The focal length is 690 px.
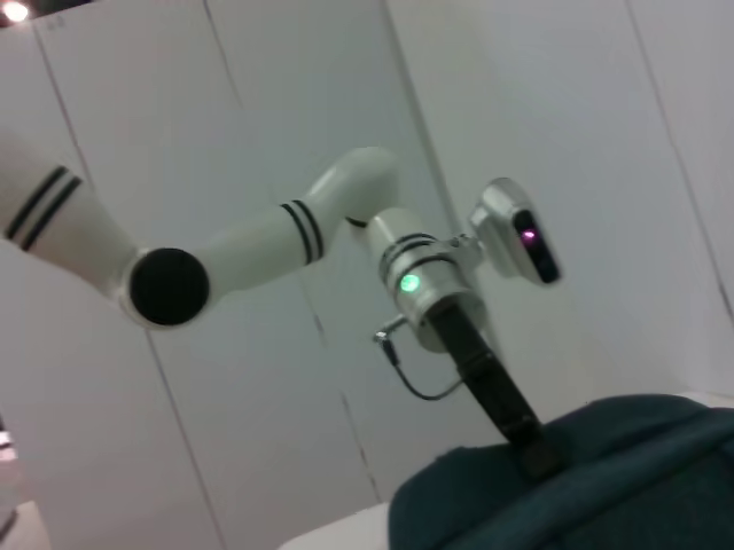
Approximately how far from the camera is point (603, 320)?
1.101 meters

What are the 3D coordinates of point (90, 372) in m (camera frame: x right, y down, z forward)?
(-0.671, 0.227, 1.652)

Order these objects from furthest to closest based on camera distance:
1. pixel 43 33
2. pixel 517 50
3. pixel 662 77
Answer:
pixel 43 33, pixel 517 50, pixel 662 77

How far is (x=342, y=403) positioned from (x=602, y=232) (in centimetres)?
86.6

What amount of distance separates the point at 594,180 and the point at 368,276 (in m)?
0.754

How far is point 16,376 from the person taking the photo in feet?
5.391

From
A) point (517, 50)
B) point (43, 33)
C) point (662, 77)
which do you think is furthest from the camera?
point (43, 33)

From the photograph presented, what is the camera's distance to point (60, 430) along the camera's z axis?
65.27 inches

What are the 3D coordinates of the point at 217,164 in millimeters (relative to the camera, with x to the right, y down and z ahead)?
(-365, -262, 1617)

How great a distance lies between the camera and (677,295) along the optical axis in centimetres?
89.6

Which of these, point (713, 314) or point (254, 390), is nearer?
point (713, 314)

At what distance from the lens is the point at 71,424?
5.442ft

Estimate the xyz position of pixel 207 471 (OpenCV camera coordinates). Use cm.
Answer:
(-40.6, 47.2, 169.2)

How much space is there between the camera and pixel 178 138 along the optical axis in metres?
1.608

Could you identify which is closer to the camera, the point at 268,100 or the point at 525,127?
the point at 525,127

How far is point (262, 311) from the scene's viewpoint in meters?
1.658

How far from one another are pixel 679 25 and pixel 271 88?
1053mm

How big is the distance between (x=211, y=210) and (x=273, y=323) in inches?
11.98

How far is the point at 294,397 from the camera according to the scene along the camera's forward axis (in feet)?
5.508

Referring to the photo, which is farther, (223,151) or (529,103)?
(223,151)

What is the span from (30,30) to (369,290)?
96.5cm

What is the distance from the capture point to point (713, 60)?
703 mm

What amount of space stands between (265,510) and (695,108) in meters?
1.367
